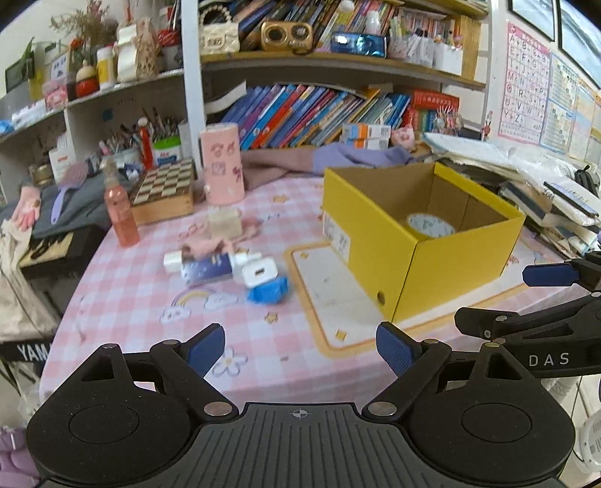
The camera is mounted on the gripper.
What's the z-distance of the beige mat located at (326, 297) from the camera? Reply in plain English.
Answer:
35.8 cm, roughly.
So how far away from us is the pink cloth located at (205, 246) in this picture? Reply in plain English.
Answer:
It's roughly 39.7 cm from the lens.
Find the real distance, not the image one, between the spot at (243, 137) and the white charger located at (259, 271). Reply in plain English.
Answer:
Estimated: 55.8 cm.
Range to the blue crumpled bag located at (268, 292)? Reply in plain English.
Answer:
Somewhere near 33.3 cm.
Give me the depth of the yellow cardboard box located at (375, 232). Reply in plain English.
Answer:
I'd estimate 31.1 cm.
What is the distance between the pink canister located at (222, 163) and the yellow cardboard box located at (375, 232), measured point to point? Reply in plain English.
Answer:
Best guess: 35.1 cm.
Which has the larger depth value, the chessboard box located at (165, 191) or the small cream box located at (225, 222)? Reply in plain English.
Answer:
I'd go with the chessboard box.
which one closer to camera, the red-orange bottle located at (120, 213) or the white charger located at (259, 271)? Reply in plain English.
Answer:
Closer: the white charger
